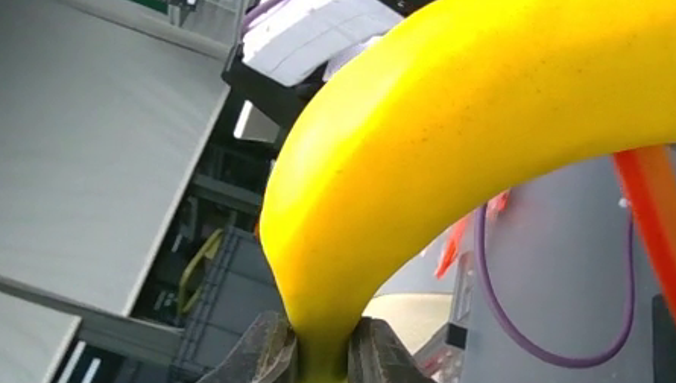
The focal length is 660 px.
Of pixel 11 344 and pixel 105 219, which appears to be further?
pixel 105 219

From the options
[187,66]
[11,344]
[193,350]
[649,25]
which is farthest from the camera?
[187,66]

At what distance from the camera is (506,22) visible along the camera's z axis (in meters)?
0.109

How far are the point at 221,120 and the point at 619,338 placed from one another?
3377 millimetres

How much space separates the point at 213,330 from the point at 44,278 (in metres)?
1.131

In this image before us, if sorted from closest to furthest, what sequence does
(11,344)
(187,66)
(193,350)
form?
(193,350) < (11,344) < (187,66)

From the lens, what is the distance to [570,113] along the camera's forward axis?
109mm

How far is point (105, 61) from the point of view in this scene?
3.747 m

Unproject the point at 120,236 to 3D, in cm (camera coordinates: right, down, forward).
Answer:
(-106.8, 22.3, 320.5)

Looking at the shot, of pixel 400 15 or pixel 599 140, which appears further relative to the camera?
pixel 400 15

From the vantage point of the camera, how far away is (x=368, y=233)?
0.393 feet

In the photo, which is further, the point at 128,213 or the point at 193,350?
the point at 128,213

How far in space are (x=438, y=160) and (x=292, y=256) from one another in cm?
3.4

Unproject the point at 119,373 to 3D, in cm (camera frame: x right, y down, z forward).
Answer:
(-98.5, 81.7, 288.2)

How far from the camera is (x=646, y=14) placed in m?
0.105

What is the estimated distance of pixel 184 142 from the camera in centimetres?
354.8

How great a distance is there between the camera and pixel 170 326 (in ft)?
9.826

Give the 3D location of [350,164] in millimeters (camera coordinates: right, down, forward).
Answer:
(2, -4, 116)

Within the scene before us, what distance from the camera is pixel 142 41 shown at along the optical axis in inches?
151.91

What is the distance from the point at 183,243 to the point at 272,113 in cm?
275.6

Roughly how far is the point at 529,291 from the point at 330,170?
630 mm

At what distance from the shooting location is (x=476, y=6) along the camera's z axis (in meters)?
0.112

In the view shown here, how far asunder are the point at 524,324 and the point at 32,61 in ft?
11.920
